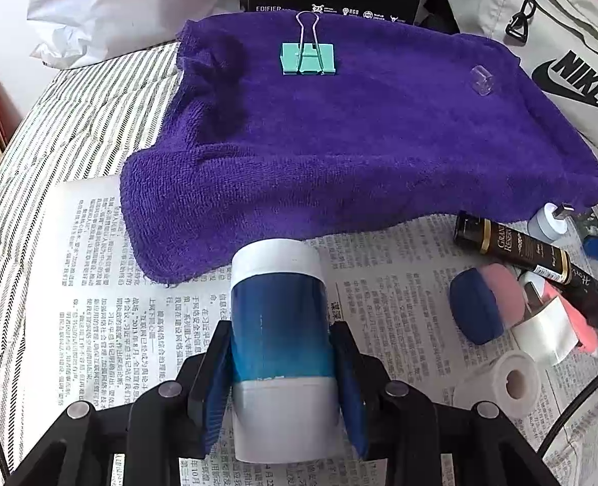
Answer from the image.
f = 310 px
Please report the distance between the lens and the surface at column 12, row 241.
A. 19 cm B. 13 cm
B
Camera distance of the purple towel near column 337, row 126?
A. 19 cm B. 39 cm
A
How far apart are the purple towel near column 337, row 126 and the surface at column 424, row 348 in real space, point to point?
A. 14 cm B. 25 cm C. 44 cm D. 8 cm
A
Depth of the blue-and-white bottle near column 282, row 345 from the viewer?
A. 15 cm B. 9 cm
B
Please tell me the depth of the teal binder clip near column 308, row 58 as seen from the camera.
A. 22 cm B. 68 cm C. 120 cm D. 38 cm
A
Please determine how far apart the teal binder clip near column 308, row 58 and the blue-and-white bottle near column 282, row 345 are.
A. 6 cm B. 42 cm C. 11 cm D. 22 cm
D
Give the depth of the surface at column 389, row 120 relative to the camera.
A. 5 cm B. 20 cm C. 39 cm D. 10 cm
B
